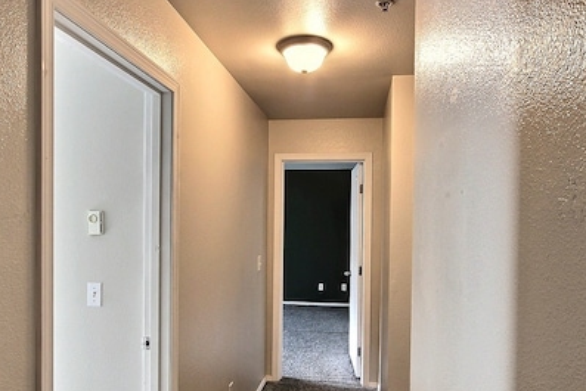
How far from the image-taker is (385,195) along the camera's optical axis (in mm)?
3167

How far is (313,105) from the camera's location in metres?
3.45

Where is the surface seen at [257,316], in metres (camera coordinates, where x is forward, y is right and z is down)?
(3.50, -0.30, 1.03)

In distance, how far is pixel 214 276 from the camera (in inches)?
96.0

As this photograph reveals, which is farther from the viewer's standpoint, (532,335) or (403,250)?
(403,250)

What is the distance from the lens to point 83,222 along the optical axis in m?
1.99

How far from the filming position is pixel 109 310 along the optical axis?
1933mm

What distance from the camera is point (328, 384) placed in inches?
146

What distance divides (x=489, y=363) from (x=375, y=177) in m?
3.11

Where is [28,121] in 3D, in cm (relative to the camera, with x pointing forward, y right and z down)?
(106, -66, -18)

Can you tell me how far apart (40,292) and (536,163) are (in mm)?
1131

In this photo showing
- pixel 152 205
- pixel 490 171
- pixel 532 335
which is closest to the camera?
pixel 532 335

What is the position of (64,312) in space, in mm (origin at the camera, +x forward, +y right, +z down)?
(1984, -1091, 559)

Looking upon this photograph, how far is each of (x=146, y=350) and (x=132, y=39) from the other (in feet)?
4.22

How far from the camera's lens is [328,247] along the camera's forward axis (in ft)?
23.5

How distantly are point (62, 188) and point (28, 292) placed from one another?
1.12 meters

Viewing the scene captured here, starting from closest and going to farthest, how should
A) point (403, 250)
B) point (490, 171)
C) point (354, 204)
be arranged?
point (490, 171) < point (403, 250) < point (354, 204)

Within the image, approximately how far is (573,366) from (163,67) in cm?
173

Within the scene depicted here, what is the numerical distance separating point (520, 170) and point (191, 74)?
71.5 inches

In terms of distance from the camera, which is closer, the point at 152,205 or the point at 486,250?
the point at 486,250

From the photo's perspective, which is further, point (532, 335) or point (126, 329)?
point (126, 329)

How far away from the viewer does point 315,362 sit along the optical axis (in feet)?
14.2

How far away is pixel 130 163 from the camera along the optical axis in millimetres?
1932
